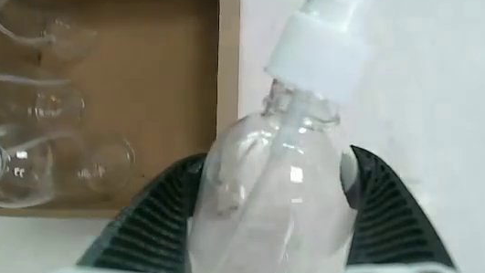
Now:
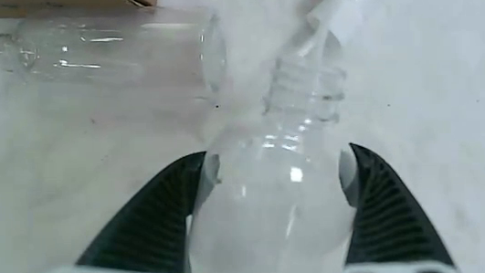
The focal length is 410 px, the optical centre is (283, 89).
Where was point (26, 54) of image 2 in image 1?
hidden
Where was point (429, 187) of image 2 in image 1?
out of view
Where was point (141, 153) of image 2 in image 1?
out of view
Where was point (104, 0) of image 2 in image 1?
hidden
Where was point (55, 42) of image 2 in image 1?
hidden
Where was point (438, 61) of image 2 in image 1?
[474, 261]
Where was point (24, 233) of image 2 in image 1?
out of view
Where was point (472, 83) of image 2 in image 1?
out of view
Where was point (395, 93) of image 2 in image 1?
out of view
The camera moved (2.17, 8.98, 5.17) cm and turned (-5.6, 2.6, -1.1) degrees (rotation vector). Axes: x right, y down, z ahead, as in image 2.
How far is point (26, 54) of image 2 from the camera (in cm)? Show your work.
In image 1: hidden, so can't triangulate
Estimated depth ≈ 21.8 cm
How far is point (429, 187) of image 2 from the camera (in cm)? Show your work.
In image 1: out of view, so can't triangulate
Estimated depth ≈ 19.3 cm
